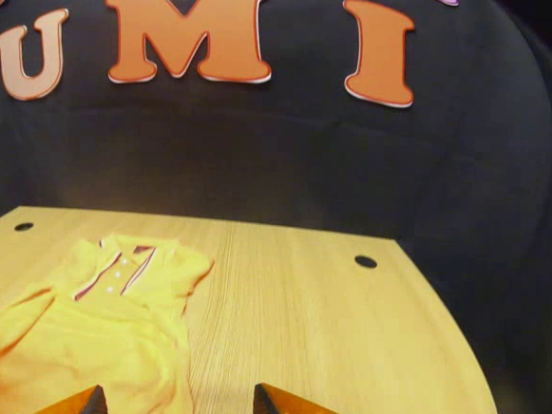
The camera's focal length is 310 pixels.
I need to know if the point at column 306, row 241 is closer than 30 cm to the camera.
no
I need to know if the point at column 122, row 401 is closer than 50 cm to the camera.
yes
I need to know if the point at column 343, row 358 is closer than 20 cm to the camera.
no
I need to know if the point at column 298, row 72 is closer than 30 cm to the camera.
no
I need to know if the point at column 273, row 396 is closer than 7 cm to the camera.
no
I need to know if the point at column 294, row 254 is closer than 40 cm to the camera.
no
